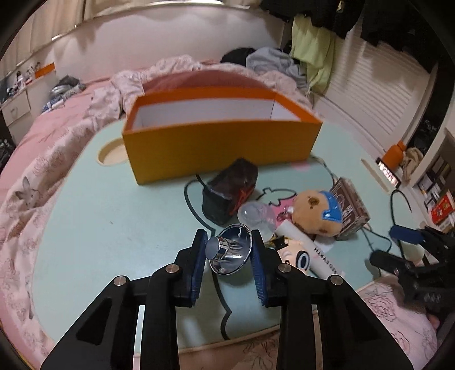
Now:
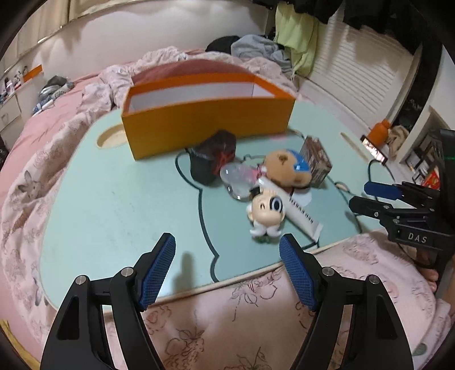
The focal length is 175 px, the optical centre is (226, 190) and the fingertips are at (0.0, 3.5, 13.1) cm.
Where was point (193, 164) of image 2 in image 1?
[207, 199]
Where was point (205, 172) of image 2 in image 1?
[220, 211]
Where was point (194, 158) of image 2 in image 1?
[209, 194]
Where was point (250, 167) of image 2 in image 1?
[271, 205]
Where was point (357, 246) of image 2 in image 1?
[378, 299]
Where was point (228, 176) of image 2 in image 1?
[247, 218]
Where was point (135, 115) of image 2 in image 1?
[139, 133]
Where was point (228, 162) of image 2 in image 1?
[247, 199]
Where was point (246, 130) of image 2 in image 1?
[265, 157]
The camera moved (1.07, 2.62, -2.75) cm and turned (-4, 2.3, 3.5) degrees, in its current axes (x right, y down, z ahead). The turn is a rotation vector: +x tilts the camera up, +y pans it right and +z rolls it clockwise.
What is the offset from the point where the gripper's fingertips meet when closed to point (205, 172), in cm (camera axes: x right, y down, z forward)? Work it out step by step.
Same point in image 1: (220, 211)
Lens distortion: small
Without the rotation = (220, 211) rotated by (4, -2.3, -3.5) degrees = (214, 199)
Shift in y = 199 - 172 = 27 px
Pixels from centre = 199 - 190 = 9 px
Depth = (focal length · move down - pixels from centre · move ahead) / shift = (175 · 2.62 - 9 · (-2.75)) / 27 = (458.5 - (-24.75)) / 27 = 483.25 / 27 = 17.9 cm
Right of the camera = (x - centre x) · depth / focal length = (205 - 226) · 17.9 / 175 = -2.1 cm
Down from the camera = (y - centre y) · depth / focal length = (172 - 190) · 17.9 / 175 = -1.8 cm
From the fingertips = (right, down, depth) - fingertips = (-2.1, -1.8, 17.9) - (0.0, 3.5, 13.1) = (-2.1, -5.3, 4.8) cm
Between the fingers? no
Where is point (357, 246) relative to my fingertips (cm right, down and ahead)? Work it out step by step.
Same point in image 1: (378, 299)
Lens distortion: too large to triangulate
Depth by eye ≈ 12.2 cm
Right of the camera ≈ 12.2 cm
Down from the camera ≈ 5.2 cm
From the fingertips = (right, down, depth) - fingertips = (12.2, 5.2, 12.2) - (0.0, 3.5, 13.1) = (12.2, 1.7, -0.9) cm
Between the fingers? no
